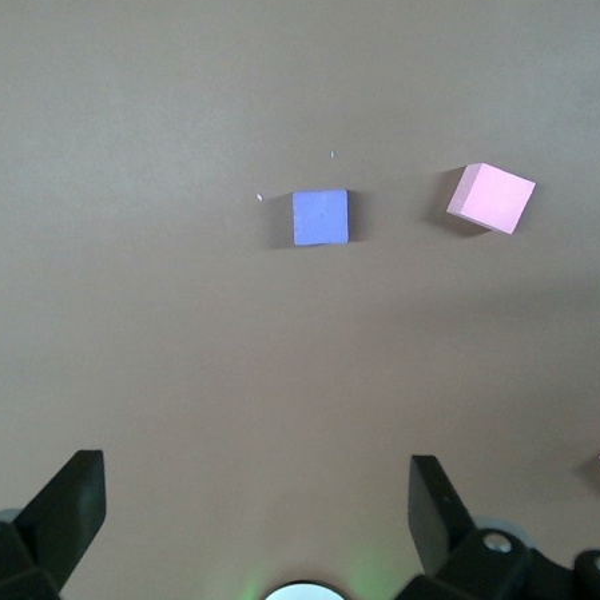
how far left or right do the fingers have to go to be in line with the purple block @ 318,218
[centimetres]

4.1 cm right.

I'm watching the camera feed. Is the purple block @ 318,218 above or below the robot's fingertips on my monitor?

Above.

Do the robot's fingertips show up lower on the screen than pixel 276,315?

Yes.

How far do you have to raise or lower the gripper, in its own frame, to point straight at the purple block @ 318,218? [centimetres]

9.9 cm up.

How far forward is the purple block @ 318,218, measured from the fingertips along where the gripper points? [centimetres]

41.1 cm.

